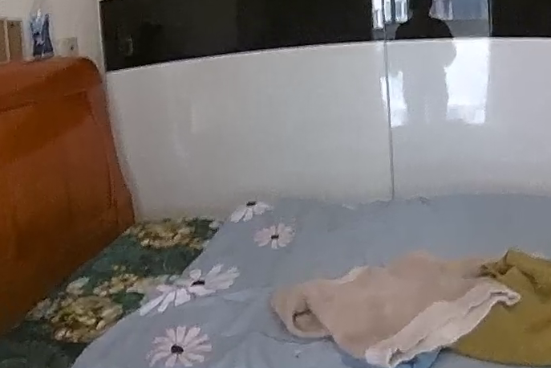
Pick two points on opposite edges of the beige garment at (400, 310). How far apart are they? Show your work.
Real size ≈ 36.1 cm
Edge pixels: (306, 337), (499, 282)
Apparent size = √((499 − 306)² + (337 − 282)²) = 201 px
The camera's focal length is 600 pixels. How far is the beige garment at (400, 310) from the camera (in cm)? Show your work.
Distance = focal length × real size ÷ apparent size = 600 × 36.1 ÷ 201 = 107.8 cm
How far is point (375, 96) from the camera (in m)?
2.06
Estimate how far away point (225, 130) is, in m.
2.12
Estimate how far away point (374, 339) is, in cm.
100.2
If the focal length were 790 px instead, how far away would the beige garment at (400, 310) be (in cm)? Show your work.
Distance = focal length × real size ÷ apparent size = 790 × 36.1 ÷ 201 = 141.9 cm
